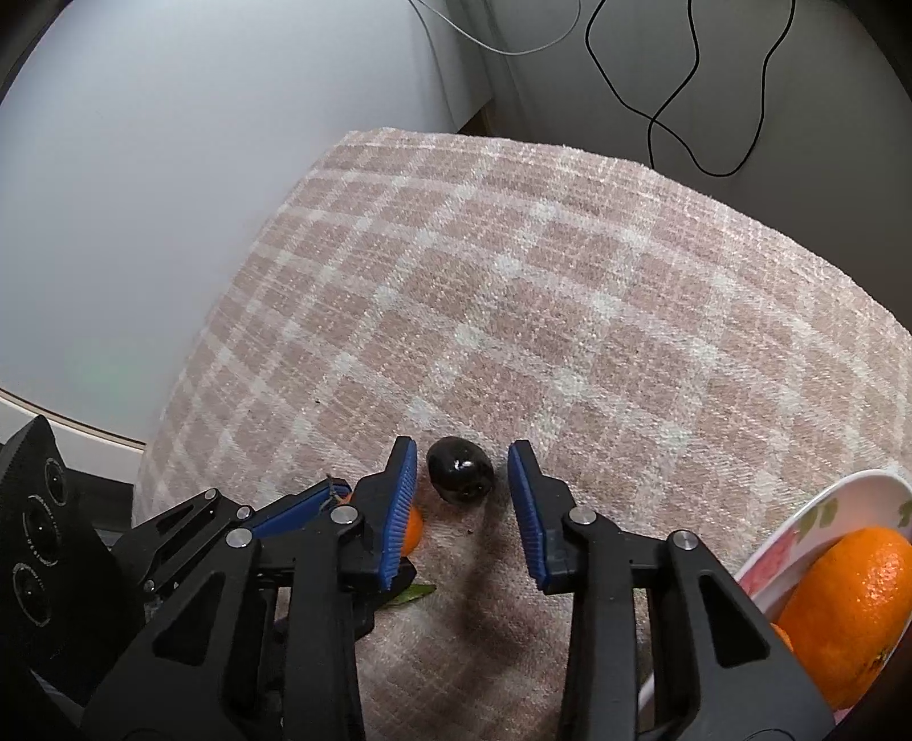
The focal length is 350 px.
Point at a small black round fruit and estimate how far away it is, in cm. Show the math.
Pixel: (460, 469)
Opposite edges: (429, 475), (490, 463)
Size in the image = √((490 − 429)² + (475 − 463)²) = 62 px
Physical size ≈ 2.2 cm
Distance from the camera = focal length × physical size ÷ size in the image = 350 × 2.2 ÷ 62 = 12.4 cm
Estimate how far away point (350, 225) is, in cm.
20.1
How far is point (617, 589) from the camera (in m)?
0.052
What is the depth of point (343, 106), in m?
0.262
